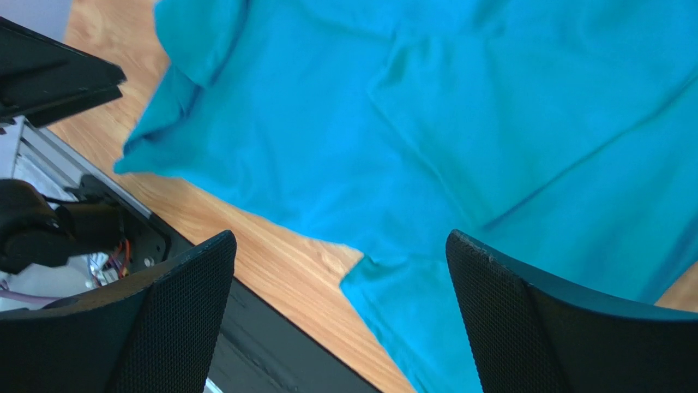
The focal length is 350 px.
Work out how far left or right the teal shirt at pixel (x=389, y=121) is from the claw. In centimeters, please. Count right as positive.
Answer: +3.7
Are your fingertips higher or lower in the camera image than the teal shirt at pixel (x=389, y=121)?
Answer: lower
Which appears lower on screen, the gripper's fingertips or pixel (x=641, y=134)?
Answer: the gripper's fingertips
